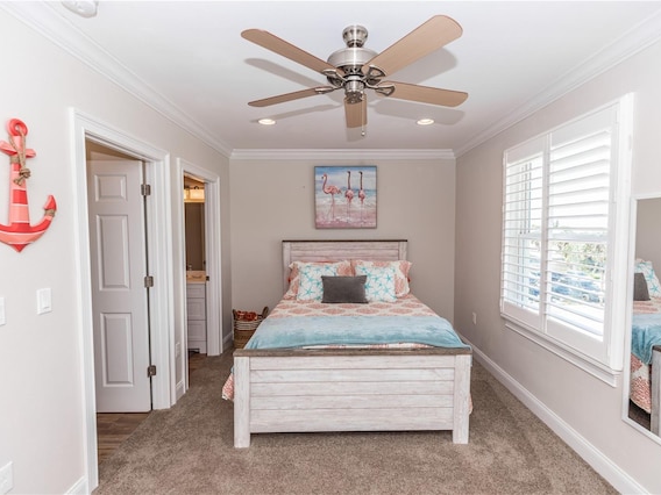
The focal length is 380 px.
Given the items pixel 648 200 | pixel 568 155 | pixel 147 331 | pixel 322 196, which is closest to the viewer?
pixel 648 200

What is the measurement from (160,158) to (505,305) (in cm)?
303

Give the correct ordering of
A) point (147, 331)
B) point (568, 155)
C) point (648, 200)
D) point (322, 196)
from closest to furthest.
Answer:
1. point (648, 200)
2. point (568, 155)
3. point (147, 331)
4. point (322, 196)

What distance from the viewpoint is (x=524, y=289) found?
2.98m

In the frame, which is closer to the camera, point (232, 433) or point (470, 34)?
point (470, 34)

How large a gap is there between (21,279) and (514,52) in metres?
2.65

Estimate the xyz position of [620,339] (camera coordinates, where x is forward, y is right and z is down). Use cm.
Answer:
(199, 154, 49)

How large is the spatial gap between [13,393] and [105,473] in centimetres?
95

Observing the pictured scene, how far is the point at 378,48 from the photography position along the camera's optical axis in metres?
2.04

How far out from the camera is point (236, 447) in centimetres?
250

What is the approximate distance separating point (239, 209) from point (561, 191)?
3.49 metres

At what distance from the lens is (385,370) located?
2.49 m

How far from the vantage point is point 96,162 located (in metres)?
2.94

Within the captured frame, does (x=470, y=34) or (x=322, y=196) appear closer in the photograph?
(x=470, y=34)

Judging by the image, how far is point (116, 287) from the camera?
117 inches

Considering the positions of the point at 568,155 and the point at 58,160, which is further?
the point at 568,155

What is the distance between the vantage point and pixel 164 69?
235 centimetres

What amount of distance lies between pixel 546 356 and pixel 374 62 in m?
2.35

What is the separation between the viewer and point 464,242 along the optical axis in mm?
4388

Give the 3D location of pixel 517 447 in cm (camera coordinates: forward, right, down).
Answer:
(243, 120, 129)

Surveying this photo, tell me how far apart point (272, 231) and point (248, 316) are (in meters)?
1.06

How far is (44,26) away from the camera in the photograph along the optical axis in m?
1.75

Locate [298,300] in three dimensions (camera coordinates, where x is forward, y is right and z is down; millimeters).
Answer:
(3830, -314, 526)
